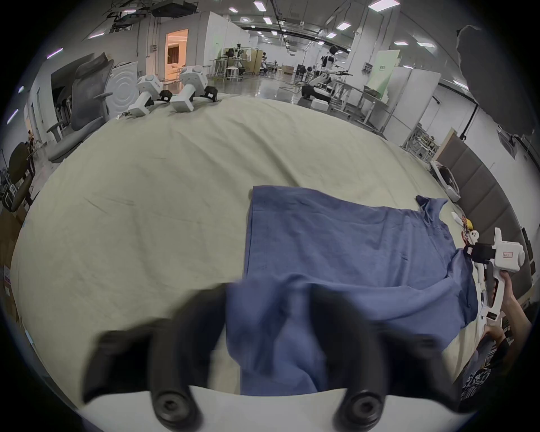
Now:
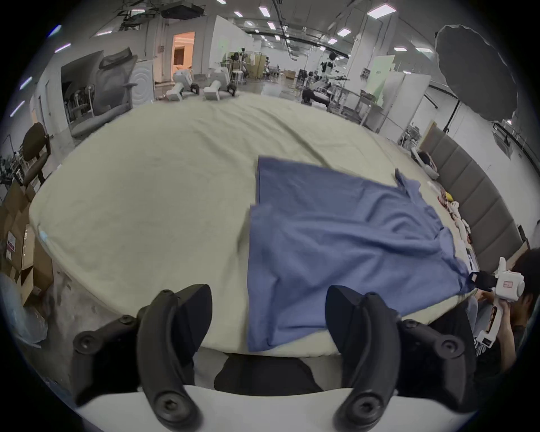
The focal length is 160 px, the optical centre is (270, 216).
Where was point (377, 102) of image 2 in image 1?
[382, 99]
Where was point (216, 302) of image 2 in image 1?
out of view
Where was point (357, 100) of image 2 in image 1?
[360, 96]
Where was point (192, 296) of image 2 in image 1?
on the gripper
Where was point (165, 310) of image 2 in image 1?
on the gripper
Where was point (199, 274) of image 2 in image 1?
out of view
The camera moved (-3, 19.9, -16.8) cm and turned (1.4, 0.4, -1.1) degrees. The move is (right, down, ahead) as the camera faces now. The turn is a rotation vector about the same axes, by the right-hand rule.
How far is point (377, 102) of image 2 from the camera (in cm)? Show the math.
Same point in image 1: (382, 99)
Lens distortion: too large to triangulate
Estimated depth ≈ 244.8 cm
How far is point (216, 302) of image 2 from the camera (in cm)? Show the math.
Same point in image 1: out of view, so can't triangulate
Estimated depth ≈ 14.8 cm
